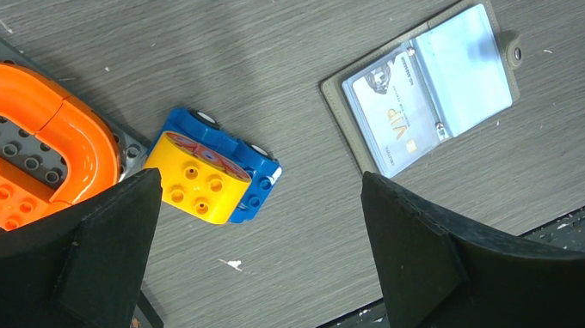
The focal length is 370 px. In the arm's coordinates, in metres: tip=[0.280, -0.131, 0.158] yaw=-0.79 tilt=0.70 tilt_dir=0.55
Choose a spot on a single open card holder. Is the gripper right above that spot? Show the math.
Single open card holder: at (470, 65)
Spot straight below the gripper: (226, 118)
Gap right in the image ≈ 0.201 m
Gap up in the image ≈ 0.041 m
Image right, in the arm's axes = (cos(yaw), sin(yaw)) = (cos(-0.79), sin(-0.79)) = (0.704, -0.710)
Image up, in the arm's axes = (-sin(yaw), cos(yaw)) = (0.710, 0.704)
Move = gap right × image right + gap up × image up = 0.201 × (0.704, -0.710) + 0.041 × (0.710, 0.704) = (0.171, -0.114) m
Target = tip + move = (0.280, -0.131) + (0.171, -0.114) = (0.451, -0.245) m
Length of the move = √(0.171² + (-0.114)²) = 0.206 m
Lined up (within 0.02 m)? 0.206 ≥ 0.02, so no
